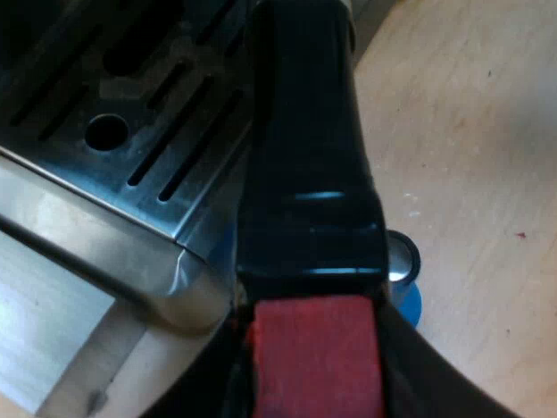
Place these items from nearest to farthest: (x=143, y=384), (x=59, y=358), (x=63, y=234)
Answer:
(x=59, y=358), (x=63, y=234), (x=143, y=384)

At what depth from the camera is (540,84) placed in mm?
327

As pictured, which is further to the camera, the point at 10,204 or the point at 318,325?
the point at 10,204

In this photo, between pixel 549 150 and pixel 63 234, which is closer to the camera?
pixel 63 234

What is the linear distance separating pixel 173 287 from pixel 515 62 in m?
0.25

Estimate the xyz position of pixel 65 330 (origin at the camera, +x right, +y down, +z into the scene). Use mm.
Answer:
(-83, 47, 213)

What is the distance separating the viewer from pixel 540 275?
0.900 ft

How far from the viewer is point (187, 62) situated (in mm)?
265

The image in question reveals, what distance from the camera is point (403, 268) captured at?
20.3 cm

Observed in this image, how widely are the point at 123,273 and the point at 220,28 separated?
5.21 inches

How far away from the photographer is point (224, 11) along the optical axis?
279 mm

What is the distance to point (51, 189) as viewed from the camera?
0.774 feet

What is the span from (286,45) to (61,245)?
15.2cm

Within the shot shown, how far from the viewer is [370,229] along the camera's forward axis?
3.67 inches

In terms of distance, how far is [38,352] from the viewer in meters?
0.21

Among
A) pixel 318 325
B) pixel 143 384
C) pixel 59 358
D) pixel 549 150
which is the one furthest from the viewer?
pixel 549 150

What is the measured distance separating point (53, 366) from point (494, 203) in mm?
228

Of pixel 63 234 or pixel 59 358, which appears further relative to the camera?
pixel 63 234

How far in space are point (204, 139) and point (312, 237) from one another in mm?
162

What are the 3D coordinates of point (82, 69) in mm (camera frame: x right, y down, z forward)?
(-93, -66, 263)

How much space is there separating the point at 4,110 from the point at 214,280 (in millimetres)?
124

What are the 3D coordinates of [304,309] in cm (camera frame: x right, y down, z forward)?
(0.4, 1.6, 8.7)

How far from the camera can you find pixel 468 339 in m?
0.26
